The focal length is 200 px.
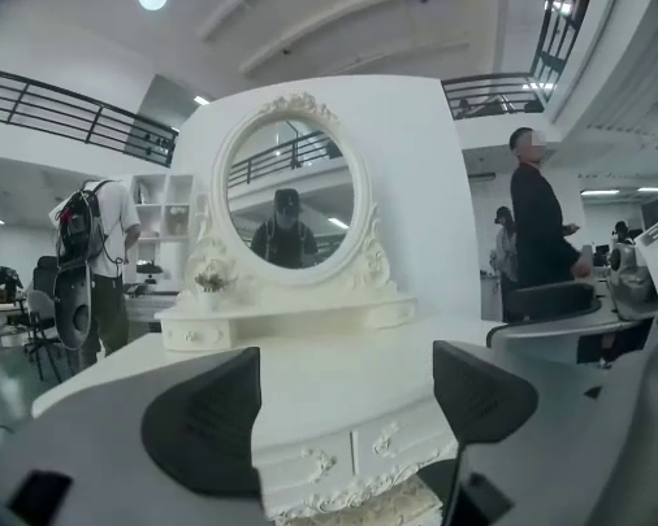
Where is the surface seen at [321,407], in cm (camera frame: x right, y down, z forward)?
(-1.2, 19.4, 23.2)

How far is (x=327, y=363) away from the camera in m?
0.363

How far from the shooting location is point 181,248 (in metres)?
1.839

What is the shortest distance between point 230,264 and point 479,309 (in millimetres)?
982

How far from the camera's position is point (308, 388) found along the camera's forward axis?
27.8cm

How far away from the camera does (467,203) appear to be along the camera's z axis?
2.486 feet

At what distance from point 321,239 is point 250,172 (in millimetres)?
339

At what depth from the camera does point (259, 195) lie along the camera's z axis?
2.022ft

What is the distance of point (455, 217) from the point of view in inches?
30.71

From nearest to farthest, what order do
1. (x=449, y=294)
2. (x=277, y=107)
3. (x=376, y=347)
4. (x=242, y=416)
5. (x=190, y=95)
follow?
(x=242, y=416)
(x=376, y=347)
(x=277, y=107)
(x=449, y=294)
(x=190, y=95)

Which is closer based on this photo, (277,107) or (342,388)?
(342,388)

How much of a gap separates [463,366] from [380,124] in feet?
4.090

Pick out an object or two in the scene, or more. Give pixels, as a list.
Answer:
- railed balcony (43, 108)

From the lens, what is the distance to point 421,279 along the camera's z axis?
842 millimetres

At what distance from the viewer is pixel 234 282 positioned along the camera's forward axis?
0.536 m

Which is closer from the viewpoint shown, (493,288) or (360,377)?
(360,377)

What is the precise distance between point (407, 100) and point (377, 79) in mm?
305

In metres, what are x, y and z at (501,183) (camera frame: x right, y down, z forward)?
(2.641, -1.204, 2.257)
